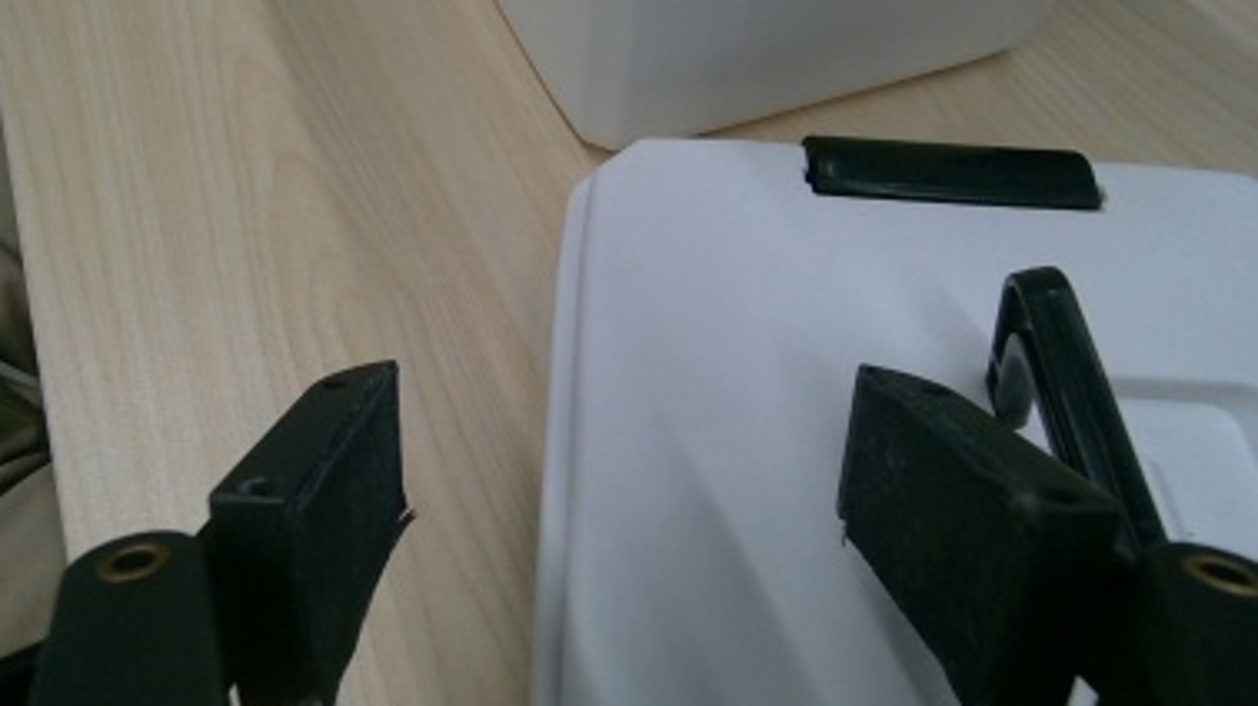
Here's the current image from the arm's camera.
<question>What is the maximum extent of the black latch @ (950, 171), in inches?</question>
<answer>2.7 in</answer>
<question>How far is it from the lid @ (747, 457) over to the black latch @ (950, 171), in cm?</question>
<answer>8.9 cm</answer>
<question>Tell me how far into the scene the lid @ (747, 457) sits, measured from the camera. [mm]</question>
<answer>136 mm</answer>
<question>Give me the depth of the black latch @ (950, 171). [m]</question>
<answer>0.167 m</answer>
